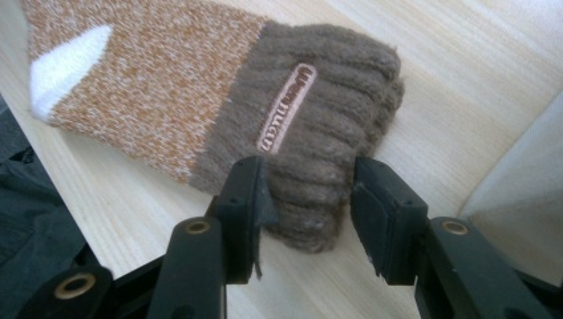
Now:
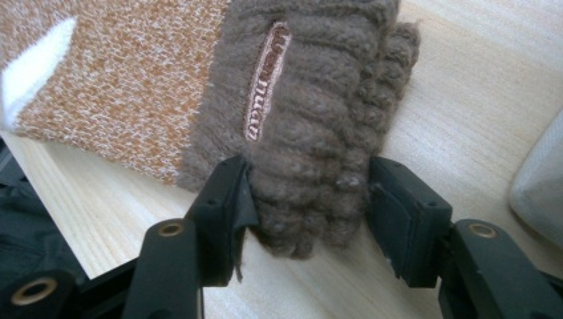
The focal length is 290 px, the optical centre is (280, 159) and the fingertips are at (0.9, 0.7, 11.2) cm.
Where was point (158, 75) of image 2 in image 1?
[183, 87]
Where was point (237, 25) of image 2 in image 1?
[266, 58]
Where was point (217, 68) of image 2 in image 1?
[238, 87]
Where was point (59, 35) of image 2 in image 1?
[93, 39]
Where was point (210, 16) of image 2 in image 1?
[238, 45]
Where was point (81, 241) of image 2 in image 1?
[91, 223]
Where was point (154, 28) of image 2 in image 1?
[185, 48]
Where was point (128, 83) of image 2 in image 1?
[156, 91]
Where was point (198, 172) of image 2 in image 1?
[208, 174]
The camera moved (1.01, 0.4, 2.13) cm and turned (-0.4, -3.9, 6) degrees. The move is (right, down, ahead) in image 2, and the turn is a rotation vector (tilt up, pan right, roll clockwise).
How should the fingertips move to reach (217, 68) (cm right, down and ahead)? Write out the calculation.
Match in image 1: (238, 87)
Lens distortion: small
With the camera's turn undone = (238, 87) rotated by (0.4, 3.9, -6) degrees = (251, 89)
Shift in x = 251 − 217 = 34 px
Pixels from centre = 251 − 280 = -29 px
Depth = (focal length × move right − pixels from centre × move ahead) / shift = (290 × 1.01 − (-29) × 2.13) / 34 = (292.9 − (-61.77)) / 34 = 354.67 / 34 = 10.4 cm
Right of the camera = (x − centre x) × depth / focal length = (217 − 280) × 10.4 / 290 = -2.3 cm
Down from the camera = (y − centre y) × depth / focal length = (68 − 159) × 10.4 / 290 = -3.3 cm
Offset = (right, down, depth) − fingertips = (-2.3, -3.3, 10.4) − (0.9, 0.7, 11.2) = (-3.2, -4.0, -0.8) cm
Between the fingers? no
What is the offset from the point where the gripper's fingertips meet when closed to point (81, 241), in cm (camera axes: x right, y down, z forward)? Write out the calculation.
Match in image 1: (91, 223)
Lens distortion: small
With the camera's turn undone = (91, 223) rotated by (0.4, 3.9, -6) degrees = (125, 236)
Shift in x = 125 − 81 = 44 px
Pixels from centre = 125 − 280 = -155 px
Depth = (focal length × move right − pixels from centre × move ahead) / shift = (290 × 1.01 − (-155) × 2.13) / 44 = (292.9 − (-330.15)) / 44 = 623.05 / 44 = 14.2 cm
Right of the camera ≈ -9.9 cm
Down from the camera ≈ 4.1 cm
Offset = (right, down, depth) − fingertips = (-9.9, 4.1, 14.2) − (0.9, 0.7, 11.2) = (-10.8, 3.4, 3.0) cm
Between the fingers? no
